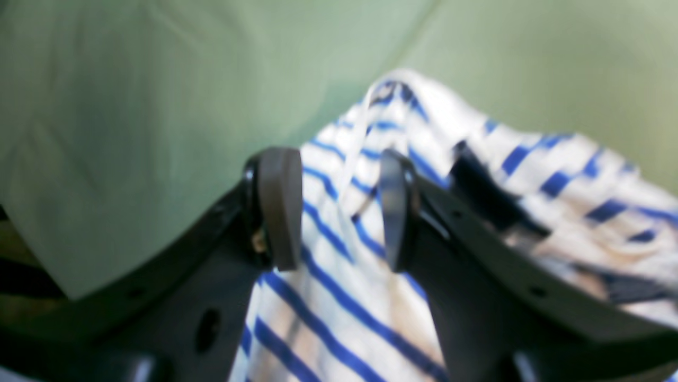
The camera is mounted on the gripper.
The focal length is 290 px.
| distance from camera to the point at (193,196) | 20.8 centimetres |
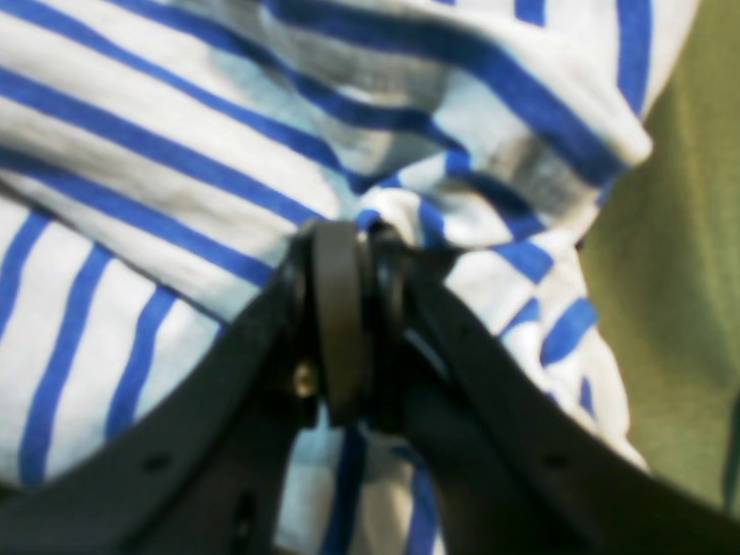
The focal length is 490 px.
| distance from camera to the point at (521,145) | 10.4 centimetres |
